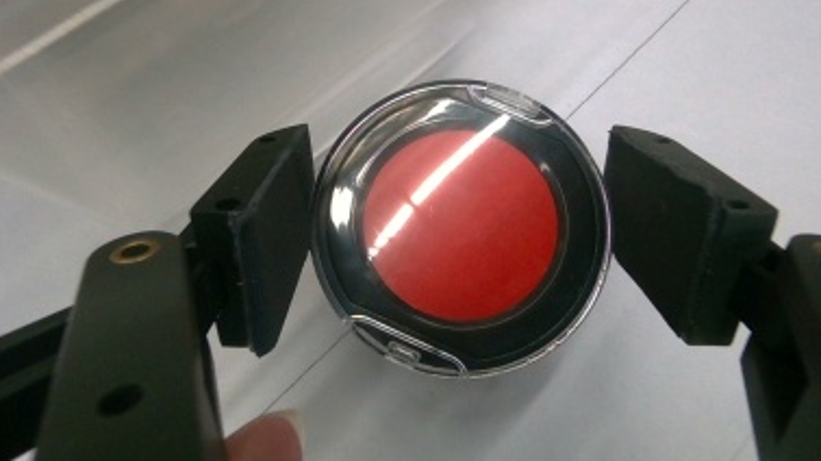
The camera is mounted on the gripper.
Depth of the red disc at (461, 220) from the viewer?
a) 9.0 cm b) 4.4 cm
a
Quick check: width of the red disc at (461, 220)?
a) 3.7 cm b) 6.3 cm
a
